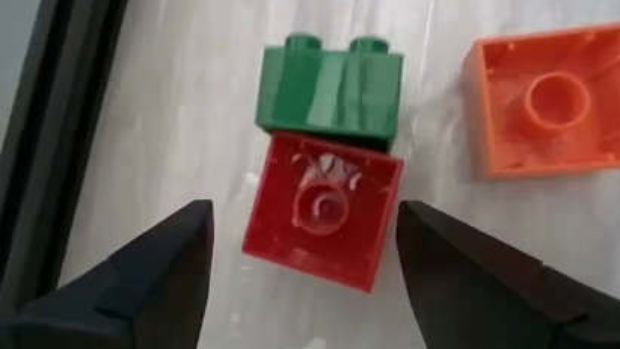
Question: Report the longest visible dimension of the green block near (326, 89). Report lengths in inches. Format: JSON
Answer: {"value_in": 1.3}

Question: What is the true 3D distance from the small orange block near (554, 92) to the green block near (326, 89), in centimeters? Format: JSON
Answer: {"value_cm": 5.4}

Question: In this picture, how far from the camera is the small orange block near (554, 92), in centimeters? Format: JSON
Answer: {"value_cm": 11.4}

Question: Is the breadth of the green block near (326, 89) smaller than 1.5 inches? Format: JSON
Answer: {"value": true}

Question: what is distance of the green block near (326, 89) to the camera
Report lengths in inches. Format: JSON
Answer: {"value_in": 4.6}

